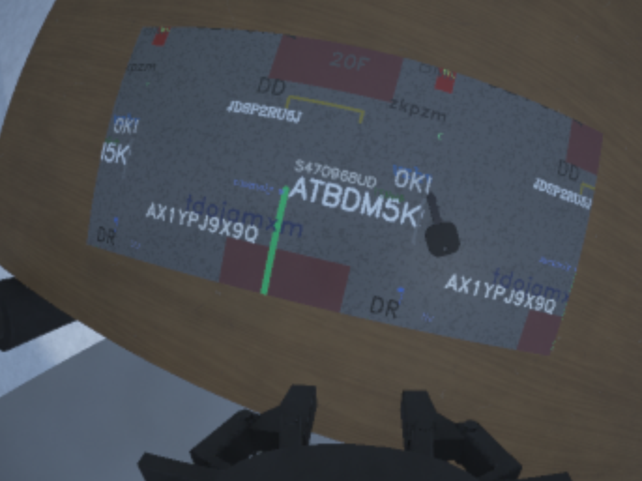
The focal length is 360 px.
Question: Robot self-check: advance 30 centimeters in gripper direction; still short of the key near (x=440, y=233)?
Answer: no

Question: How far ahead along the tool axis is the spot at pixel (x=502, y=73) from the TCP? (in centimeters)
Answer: 21.0

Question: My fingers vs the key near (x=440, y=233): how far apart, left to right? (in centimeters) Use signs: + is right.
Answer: 6.2

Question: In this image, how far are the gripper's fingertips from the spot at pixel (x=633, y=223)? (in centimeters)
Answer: 34.1

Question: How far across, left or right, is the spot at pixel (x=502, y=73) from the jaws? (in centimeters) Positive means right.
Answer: 12.3

